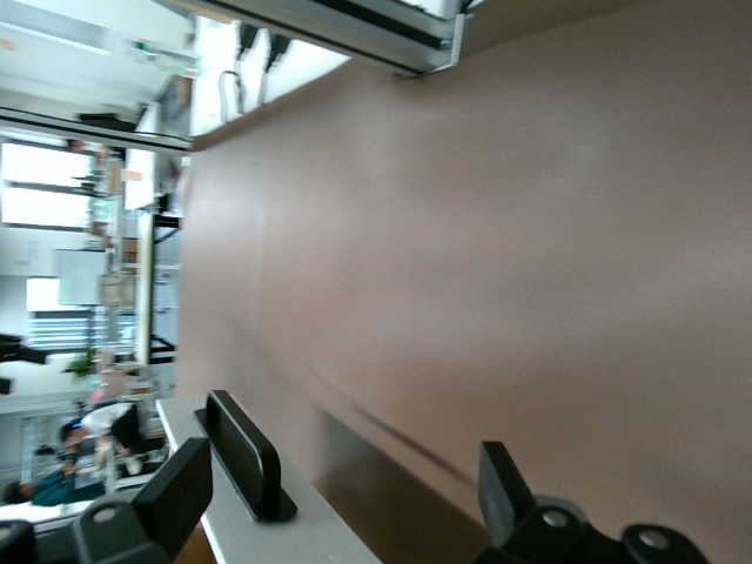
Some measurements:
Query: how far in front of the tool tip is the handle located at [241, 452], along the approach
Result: Along the tool axis, the handle located at [241, 452] sits beyond the tool tip by 17.8 cm.
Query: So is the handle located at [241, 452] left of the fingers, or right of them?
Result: For alignment with the handle located at [241, 452], the direction of travel is left.
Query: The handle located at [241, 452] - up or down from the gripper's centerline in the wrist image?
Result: To line up on the handle located at [241, 452], the camera view shows the gripper should go down.
